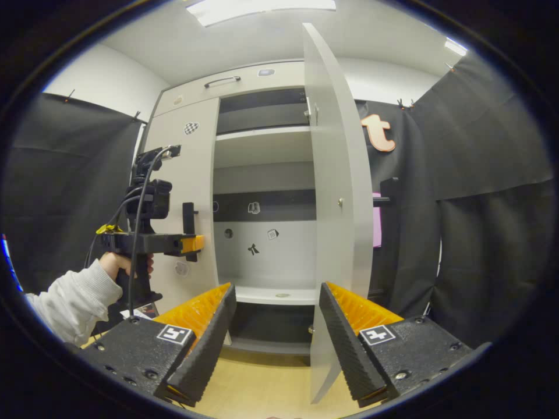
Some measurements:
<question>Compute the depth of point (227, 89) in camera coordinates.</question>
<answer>Point (227, 89) sits about 41.9 cm away.</answer>
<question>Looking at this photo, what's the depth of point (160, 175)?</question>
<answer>I'd say 42.2 cm.</answer>
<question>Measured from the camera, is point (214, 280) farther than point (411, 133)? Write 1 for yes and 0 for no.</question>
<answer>0</answer>
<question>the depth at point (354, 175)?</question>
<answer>Roughly 12.0 cm from the viewpoint.</answer>
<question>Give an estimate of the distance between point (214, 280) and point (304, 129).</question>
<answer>approx 45.8 cm</answer>
